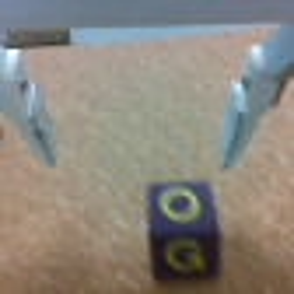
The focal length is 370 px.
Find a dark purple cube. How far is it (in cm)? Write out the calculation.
Location: (180, 229)
Edge pixels: (152, 231), (218, 231)
Apparent span = 218 - 152 = 66 px
Physical span ≈ 3.1 cm
Depth = focal length * physical span / apparent span = 370 * 3.1 / 66 = 17.4 cm
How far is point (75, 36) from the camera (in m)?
1.275
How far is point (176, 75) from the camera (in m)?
0.390
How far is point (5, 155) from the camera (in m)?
0.289
